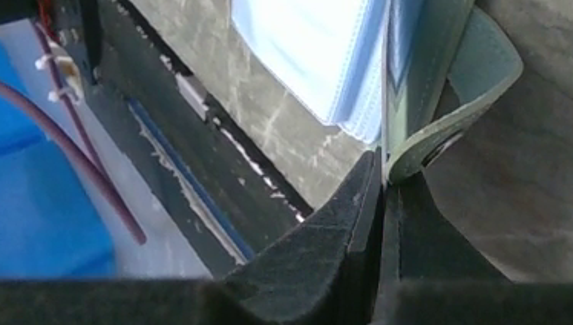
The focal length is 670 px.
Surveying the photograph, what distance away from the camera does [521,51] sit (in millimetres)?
135

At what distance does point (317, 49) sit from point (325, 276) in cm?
10.7

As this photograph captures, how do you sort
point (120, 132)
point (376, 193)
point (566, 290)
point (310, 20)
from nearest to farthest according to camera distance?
point (566, 290), point (376, 193), point (310, 20), point (120, 132)

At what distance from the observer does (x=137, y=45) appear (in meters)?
0.366

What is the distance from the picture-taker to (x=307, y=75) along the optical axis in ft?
0.615

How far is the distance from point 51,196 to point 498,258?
545mm

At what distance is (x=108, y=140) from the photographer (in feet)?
1.621

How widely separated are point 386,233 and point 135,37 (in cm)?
29.3

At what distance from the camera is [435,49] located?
149 millimetres

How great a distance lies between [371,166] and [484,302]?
3.98 inches

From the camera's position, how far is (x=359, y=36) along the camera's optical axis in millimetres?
163

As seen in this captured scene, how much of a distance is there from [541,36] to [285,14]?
7.8cm

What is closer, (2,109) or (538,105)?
(538,105)

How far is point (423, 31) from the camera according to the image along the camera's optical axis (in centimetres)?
14.9

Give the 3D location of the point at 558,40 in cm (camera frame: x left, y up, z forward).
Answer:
(-5.5, 2.4, 12.5)

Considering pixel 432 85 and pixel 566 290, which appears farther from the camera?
pixel 432 85

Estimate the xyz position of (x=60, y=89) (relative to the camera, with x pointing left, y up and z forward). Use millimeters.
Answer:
(171, 58, 552)

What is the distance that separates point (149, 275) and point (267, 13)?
377 millimetres

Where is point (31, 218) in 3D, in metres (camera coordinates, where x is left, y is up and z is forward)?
(0.216, -0.045, 0.636)

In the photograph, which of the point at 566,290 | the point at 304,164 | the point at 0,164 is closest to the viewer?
the point at 566,290

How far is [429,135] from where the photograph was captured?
0.410 feet

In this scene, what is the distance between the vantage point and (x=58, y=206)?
2.116 feet

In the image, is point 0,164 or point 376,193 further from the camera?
point 0,164
